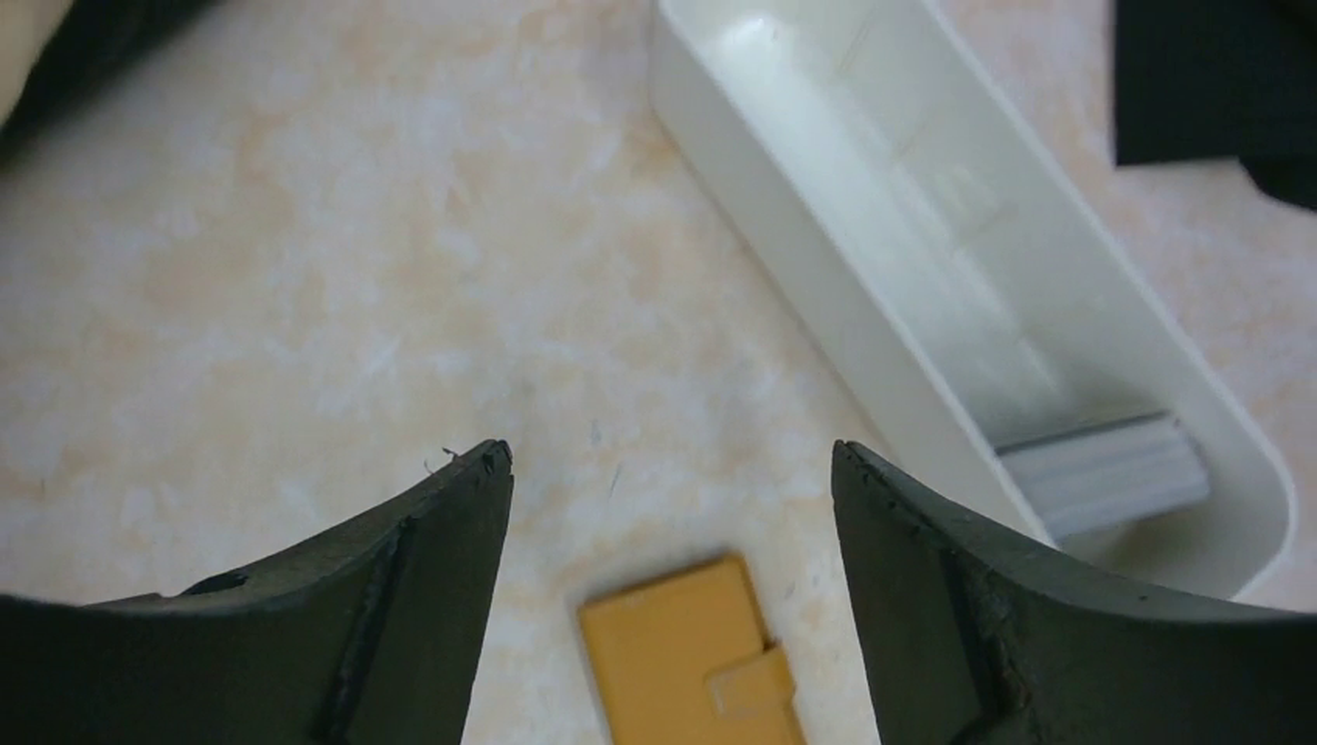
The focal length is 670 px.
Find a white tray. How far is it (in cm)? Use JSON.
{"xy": [980, 311], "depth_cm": 34.3}
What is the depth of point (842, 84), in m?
0.356
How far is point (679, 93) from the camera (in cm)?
29.8
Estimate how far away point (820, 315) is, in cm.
30.3
